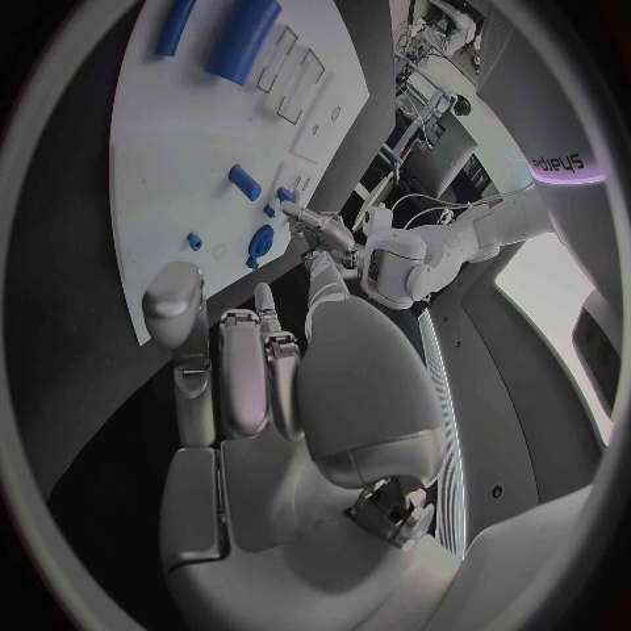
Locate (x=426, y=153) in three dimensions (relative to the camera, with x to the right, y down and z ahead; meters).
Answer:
(0.942, -1.055, 1.020)

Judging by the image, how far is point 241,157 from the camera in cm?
15.1

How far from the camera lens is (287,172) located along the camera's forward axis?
240 mm

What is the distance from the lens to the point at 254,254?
0.32 meters

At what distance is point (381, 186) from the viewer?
1417 millimetres

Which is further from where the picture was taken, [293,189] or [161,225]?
[293,189]

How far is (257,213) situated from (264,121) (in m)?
0.13

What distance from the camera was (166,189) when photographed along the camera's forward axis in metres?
0.10

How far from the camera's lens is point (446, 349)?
184.8 centimetres

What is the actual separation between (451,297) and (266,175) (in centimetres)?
302.7

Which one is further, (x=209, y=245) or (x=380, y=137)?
(x=380, y=137)

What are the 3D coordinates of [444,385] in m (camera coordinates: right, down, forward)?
(1.492, 0.630, 1.569)

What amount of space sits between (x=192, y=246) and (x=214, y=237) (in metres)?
0.05

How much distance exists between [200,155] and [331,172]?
366 millimetres

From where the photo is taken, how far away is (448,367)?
1655mm

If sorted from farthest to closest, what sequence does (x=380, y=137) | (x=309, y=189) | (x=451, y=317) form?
1. (x=451, y=317)
2. (x=380, y=137)
3. (x=309, y=189)

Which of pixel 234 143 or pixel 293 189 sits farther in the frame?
pixel 293 189

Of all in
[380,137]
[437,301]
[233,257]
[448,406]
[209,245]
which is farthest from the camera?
[437,301]

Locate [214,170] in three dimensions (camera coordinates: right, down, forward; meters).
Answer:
(-0.092, -0.112, 0.134)

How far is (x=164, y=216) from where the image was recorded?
0.376 feet

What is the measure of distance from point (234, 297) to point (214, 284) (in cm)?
12.2

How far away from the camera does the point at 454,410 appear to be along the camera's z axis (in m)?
1.28

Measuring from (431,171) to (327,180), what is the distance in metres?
1.28
